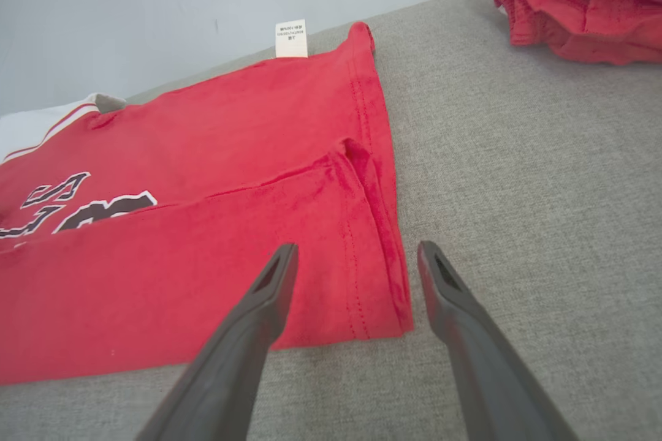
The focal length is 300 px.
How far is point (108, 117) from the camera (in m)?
0.264
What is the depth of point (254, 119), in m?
0.216
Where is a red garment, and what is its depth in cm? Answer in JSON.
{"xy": [595, 31], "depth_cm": 14.7}
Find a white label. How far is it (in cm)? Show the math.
Location: (290, 31)
Opposite edges: (291, 21), (291, 56)
Span in the image = 56 - 21 = 35 px
Physical span ~ 3.0 cm
Distance from the camera = focal length * physical span / span in the image = 300 * 3.0 / 35 = 25.7 cm
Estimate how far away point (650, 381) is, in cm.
9.7
